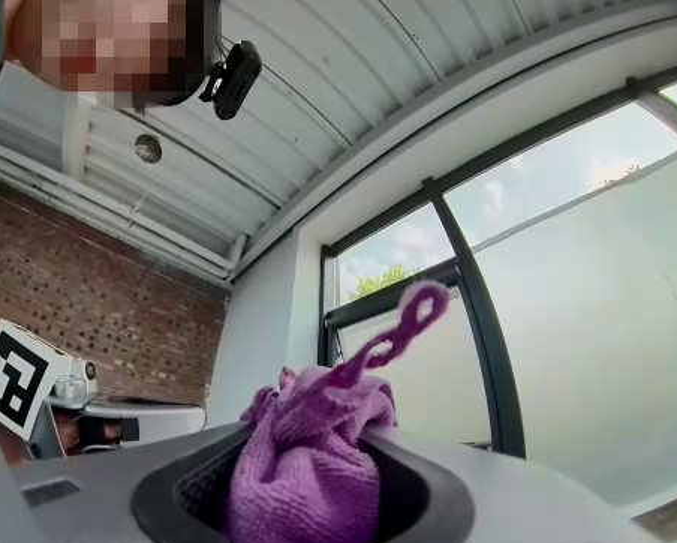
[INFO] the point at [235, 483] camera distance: 0.05 m.
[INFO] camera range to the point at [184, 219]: 1.94 m.
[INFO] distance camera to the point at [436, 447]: 0.06 m.
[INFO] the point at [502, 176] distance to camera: 1.16 m.
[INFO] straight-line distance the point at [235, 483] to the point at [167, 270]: 2.38 m.
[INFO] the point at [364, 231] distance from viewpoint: 1.73 m.
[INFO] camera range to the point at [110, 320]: 1.23 m.
